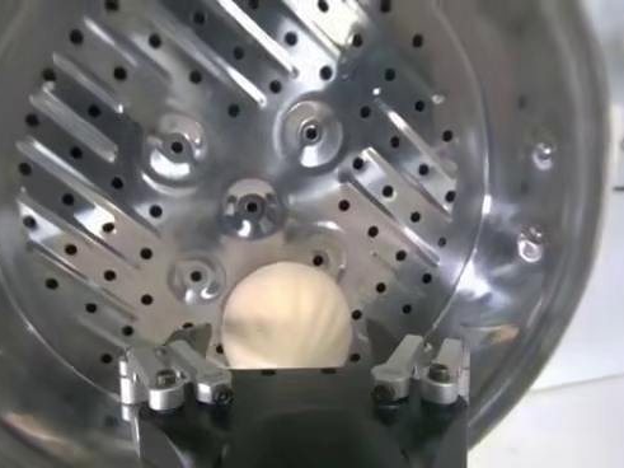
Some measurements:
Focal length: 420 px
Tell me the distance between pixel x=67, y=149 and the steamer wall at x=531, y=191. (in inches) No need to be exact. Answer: 10 inches
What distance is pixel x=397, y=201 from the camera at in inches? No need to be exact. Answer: 10 inches
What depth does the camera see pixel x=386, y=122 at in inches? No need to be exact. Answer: 10 inches
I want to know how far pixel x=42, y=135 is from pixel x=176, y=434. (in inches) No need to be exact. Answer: 7 inches
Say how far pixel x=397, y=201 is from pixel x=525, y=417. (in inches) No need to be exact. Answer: 17 inches
